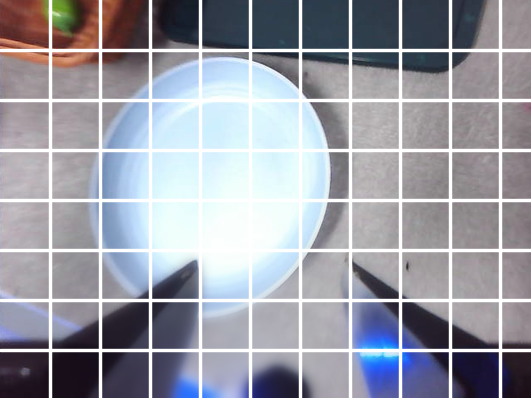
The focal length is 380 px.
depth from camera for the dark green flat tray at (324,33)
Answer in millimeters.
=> 298 millimeters
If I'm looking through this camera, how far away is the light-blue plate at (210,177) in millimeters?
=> 314 millimeters
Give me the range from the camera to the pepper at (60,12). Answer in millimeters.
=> 350 millimeters
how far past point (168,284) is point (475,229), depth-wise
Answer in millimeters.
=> 138 millimeters
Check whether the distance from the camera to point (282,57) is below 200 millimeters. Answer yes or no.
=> No
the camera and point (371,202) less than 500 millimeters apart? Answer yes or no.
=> Yes
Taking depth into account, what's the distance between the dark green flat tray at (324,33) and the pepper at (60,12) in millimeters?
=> 244 millimeters
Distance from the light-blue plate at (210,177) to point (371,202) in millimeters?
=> 130 millimeters
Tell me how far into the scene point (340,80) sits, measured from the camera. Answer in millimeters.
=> 293 millimeters
